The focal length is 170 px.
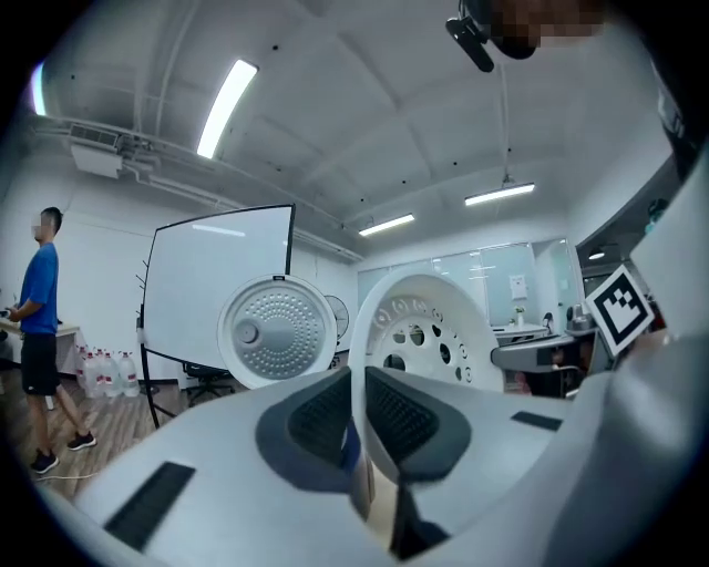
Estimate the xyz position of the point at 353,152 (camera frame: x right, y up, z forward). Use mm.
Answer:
(-7, 2295, 2411)

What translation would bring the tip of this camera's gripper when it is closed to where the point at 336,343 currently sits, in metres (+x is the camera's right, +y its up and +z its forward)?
(-0.049, -0.077, 0.250)

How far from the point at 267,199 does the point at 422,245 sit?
11.968 feet

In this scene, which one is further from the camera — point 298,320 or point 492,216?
point 492,216

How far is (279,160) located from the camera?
2419 mm

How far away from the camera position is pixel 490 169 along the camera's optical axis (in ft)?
7.030

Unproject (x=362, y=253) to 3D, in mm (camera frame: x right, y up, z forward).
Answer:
(254, 992, 4963)

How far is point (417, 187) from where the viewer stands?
2977 millimetres

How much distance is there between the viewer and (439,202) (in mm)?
3432

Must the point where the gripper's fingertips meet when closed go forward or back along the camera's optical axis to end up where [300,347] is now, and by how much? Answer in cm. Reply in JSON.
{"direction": "forward", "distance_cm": 23.9}

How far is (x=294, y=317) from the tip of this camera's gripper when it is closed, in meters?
0.292

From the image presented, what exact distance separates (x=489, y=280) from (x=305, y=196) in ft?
14.478

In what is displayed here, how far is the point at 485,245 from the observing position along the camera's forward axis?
118.97 inches

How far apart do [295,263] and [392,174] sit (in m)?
2.768

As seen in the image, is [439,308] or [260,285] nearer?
[439,308]

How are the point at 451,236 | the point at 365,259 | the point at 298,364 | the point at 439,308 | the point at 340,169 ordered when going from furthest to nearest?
1. the point at 365,259
2. the point at 451,236
3. the point at 340,169
4. the point at 298,364
5. the point at 439,308

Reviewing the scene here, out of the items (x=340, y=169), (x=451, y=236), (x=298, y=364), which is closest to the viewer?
(x=298, y=364)

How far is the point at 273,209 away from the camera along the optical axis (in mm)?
808

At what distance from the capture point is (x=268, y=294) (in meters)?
0.355

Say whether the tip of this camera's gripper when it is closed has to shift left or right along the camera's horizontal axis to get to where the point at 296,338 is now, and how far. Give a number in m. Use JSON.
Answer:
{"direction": "left", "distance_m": 0.138}

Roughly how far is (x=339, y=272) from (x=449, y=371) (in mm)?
4549

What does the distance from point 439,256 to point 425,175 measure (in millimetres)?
1806

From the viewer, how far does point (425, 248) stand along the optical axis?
384.8 cm

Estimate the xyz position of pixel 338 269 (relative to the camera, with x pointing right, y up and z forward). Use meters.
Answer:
(-0.449, 0.456, 4.655)

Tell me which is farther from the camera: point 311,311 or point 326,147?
point 326,147

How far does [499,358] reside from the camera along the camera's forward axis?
5.67 inches

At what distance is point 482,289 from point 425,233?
1.879m
